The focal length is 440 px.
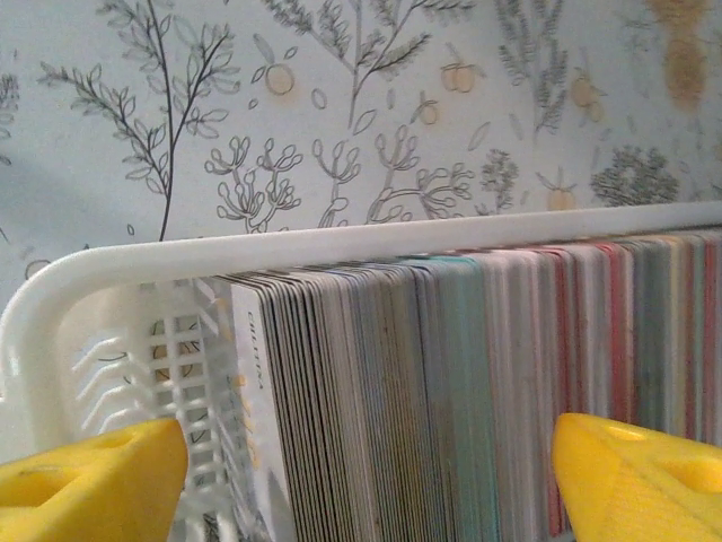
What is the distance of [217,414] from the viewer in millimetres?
138

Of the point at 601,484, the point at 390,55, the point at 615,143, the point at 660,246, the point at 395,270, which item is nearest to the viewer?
the point at 601,484

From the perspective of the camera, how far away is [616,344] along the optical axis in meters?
0.13

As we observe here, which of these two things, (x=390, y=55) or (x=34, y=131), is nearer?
(x=34, y=131)

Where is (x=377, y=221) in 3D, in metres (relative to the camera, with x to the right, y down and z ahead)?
(0.005, -0.017, 0.157)

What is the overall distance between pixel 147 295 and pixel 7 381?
0.04m

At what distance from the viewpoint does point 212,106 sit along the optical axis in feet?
0.43

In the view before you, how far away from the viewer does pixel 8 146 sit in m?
0.12

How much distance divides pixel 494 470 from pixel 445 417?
2.4cm

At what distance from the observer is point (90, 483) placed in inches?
2.59

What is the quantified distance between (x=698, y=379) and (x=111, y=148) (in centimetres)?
19.8

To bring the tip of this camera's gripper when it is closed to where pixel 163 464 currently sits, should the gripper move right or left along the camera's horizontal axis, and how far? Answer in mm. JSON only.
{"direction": "left", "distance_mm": 40}

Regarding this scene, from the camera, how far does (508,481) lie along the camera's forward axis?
0.12 meters

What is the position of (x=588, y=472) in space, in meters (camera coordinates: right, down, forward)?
(0.041, 0.037, 0.080)

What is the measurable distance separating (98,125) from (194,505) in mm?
118

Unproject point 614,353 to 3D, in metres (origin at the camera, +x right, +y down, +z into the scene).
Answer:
(0.073, 0.024, 0.128)

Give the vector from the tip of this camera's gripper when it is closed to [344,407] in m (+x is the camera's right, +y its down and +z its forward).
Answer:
(-0.005, -0.006, 0.003)

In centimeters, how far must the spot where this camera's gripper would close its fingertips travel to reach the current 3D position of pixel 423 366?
2.1

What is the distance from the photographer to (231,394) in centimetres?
13.6

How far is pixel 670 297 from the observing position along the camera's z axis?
0.14 m

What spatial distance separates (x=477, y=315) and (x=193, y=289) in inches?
3.25

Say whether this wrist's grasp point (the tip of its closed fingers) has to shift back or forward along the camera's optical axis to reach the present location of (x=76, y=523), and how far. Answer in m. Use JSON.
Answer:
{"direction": "back", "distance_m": 0.033}

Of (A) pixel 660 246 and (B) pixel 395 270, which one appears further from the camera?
(A) pixel 660 246

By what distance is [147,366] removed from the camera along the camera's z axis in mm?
130

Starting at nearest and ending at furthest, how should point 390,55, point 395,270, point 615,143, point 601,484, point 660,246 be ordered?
point 601,484, point 395,270, point 660,246, point 390,55, point 615,143

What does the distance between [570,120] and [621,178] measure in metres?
0.04

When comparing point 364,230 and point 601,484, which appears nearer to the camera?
point 601,484
